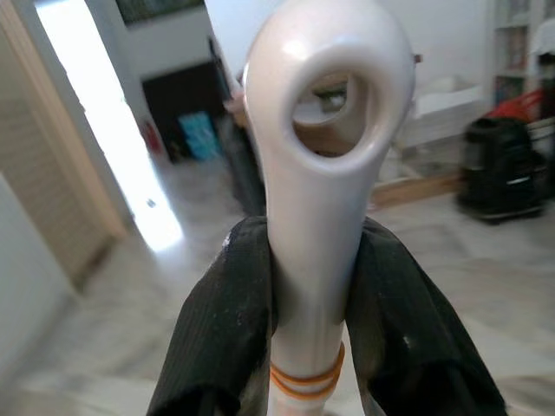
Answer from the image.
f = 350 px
the small broom seen at (323, 172) depth estimate: 6.2 cm.
lens-to-surface at (282, 167) distance: 6.3 cm.
camera-to-surface at (379, 109) distance: 6.1 cm.
distance from camera to the surface at (316, 231): 6.8 cm.
distance the surface at (282, 167) to the small broom seen at (323, 172): 0.7 cm.
the surface at (311, 259) z-depth: 7.2 cm.
